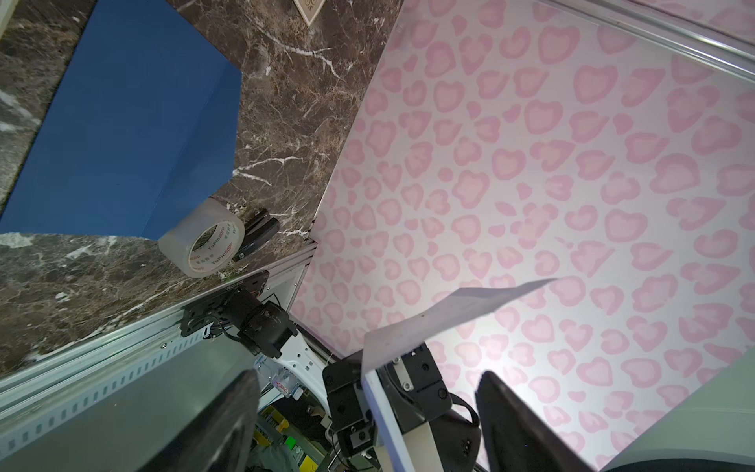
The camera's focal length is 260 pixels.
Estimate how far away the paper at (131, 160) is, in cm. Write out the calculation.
Actual size ≈ 21.7 cm
Opposite edges: (98, 234), (192, 26)
Apparent size = √((192 − 98)² + (234 − 26)²) = 228 px
Depth = focal length × actual size ÷ apparent size = 260 × 21.7 ÷ 228 = 24.7 cm
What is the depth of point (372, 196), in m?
0.743
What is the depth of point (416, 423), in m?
0.211
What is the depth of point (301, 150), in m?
0.503
